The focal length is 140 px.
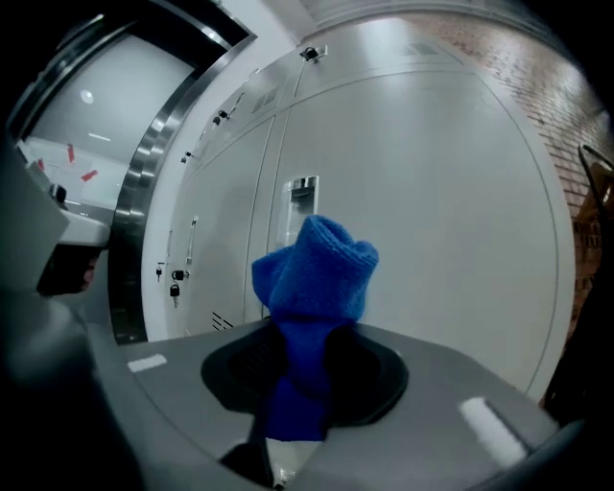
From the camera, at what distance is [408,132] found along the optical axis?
89 millimetres

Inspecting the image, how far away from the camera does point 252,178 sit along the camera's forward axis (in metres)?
0.182

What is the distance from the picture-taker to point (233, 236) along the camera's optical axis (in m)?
0.185

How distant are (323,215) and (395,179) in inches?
2.50

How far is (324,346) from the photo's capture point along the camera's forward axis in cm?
7.3

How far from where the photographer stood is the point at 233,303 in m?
0.169

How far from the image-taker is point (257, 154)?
0.616 feet

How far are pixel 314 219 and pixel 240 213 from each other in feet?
0.495

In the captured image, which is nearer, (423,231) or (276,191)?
(423,231)

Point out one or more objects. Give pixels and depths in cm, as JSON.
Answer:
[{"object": "cloth", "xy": [316, 279], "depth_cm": 6.7}]

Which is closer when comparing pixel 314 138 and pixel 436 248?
pixel 436 248

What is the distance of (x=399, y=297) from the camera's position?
0.274 ft

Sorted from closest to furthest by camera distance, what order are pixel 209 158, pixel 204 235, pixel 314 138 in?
pixel 314 138 < pixel 204 235 < pixel 209 158

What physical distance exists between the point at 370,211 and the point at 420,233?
3.8cm

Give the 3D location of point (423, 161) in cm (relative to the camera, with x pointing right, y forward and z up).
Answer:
(8.8, 8.3, 6.3)

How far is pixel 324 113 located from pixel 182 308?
492 mm

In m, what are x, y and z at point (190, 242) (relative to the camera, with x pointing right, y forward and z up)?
(-0.273, 0.285, 0.007)

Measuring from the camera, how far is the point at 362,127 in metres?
0.111
